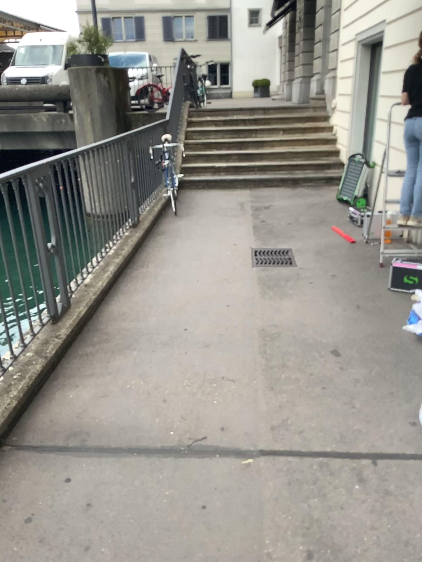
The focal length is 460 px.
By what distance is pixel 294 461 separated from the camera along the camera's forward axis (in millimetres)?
2025

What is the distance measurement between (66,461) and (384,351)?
6.37 feet

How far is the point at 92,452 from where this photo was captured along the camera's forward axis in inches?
82.9

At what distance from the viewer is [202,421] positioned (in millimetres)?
2293

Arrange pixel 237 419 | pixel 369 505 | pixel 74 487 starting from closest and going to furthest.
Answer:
pixel 369 505
pixel 74 487
pixel 237 419

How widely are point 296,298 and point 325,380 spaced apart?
113 cm

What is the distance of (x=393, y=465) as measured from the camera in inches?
77.8

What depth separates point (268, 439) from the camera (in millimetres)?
2162

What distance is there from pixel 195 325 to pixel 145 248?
1.90 meters

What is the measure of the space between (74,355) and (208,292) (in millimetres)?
1290

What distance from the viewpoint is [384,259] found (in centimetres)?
426

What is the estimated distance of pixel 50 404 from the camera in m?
2.43

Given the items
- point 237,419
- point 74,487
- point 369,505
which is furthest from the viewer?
point 237,419

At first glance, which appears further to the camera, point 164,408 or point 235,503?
point 164,408

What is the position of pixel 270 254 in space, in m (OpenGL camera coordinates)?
(0.60, 0.20, -4.62)

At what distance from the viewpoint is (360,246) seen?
4.85m

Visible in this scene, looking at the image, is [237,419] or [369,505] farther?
[237,419]

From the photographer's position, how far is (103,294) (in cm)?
386

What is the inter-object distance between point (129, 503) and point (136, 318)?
5.52 ft

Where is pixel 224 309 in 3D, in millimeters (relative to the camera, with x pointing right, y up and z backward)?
(107, -263, -3498)

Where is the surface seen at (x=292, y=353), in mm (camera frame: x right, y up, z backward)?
(513, -491, -2879)

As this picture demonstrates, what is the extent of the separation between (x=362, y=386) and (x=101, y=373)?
58.7 inches
